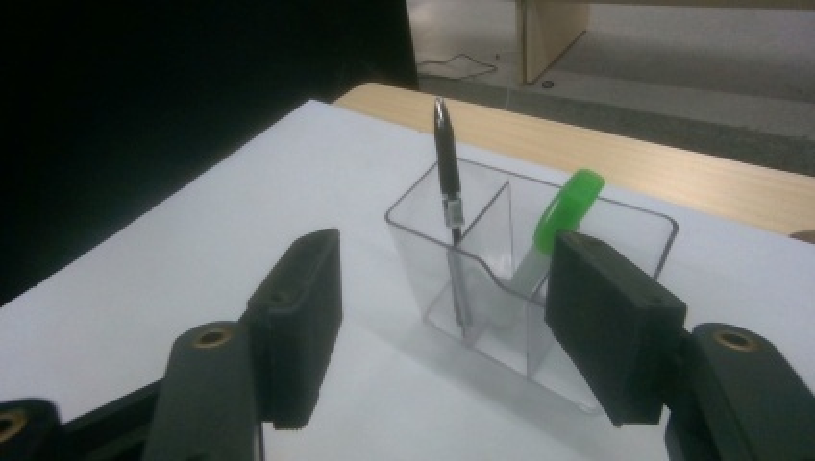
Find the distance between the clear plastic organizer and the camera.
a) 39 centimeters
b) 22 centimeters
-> b) 22 centimeters
